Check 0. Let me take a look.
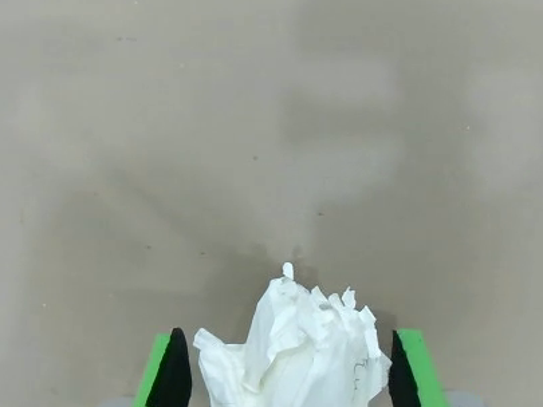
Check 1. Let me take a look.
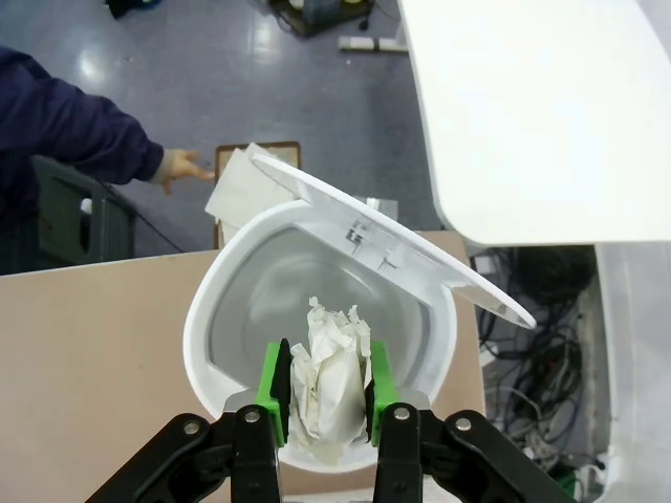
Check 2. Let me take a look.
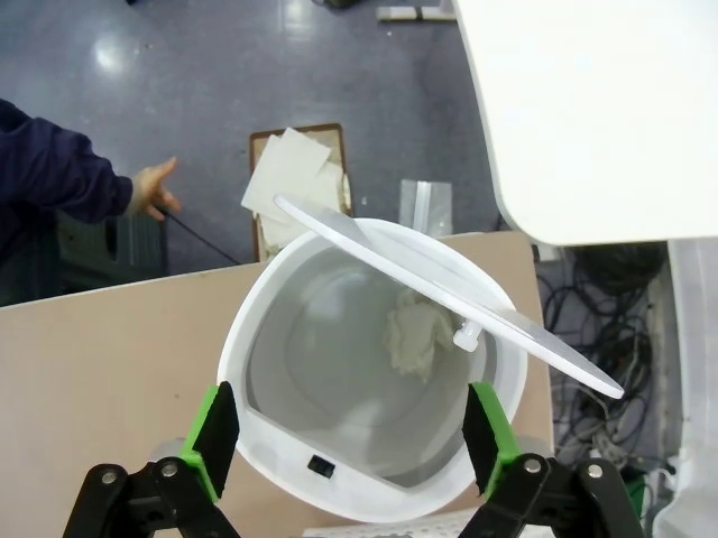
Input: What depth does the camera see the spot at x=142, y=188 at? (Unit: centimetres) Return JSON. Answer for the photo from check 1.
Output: {"estimate_cm": 118.2}
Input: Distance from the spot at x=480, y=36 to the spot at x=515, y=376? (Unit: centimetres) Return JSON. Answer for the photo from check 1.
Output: {"estimate_cm": 111.9}
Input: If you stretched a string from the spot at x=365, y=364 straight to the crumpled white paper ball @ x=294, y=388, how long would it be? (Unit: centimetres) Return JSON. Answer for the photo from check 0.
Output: {"estimate_cm": 2.1}
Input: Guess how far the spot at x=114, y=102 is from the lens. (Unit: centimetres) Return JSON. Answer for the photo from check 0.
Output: {"estimate_cm": 15.5}
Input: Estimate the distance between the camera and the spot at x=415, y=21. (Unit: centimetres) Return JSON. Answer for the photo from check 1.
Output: {"estimate_cm": 39.5}
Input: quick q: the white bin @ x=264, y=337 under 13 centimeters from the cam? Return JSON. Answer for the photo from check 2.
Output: {"estimate": false}
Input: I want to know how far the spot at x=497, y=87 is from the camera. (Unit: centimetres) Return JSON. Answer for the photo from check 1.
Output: {"estimate_cm": 39.0}
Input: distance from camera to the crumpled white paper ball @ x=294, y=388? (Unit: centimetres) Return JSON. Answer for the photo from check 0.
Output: {"estimate_cm": 11.5}
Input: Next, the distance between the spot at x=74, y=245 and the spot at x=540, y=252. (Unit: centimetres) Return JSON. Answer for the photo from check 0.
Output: {"estimate_cm": 15.9}
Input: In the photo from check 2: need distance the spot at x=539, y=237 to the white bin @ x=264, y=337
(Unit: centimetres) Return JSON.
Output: {"estimate_cm": 24.8}
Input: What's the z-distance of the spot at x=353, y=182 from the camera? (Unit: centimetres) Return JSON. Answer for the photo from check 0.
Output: {"estimate_cm": 14.2}
